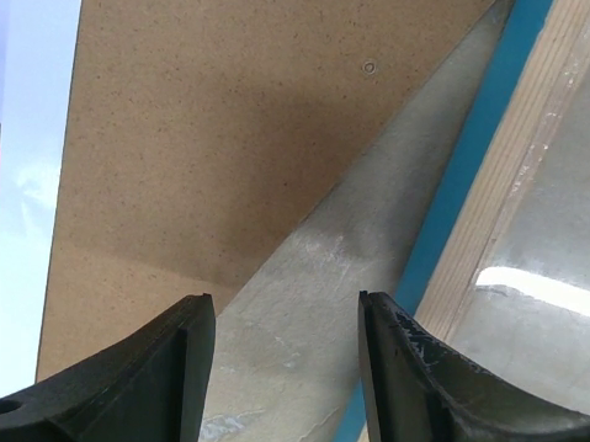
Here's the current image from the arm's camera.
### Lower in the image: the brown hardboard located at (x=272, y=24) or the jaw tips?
the jaw tips

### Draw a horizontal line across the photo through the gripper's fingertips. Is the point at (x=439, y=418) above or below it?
below

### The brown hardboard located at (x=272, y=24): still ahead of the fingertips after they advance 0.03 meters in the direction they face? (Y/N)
Y

